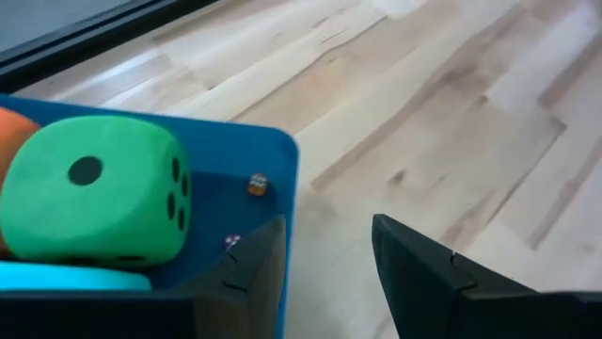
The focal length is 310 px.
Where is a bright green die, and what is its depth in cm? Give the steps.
Location: (95, 197)
Opposite edges: (90, 260), (101, 117)
Size in the image = √((101 − 90)² + (260 − 117)²) = 143 px
Physical size ≈ 8.0 cm
Distance from the camera = focal length × physical size ÷ size in the image = 310 × 8.0 ÷ 143 = 17.3 cm
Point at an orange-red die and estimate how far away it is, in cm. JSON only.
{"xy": [258, 183], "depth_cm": 24.5}
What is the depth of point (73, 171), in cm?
16.2
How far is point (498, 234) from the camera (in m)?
0.268
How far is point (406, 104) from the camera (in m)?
0.314
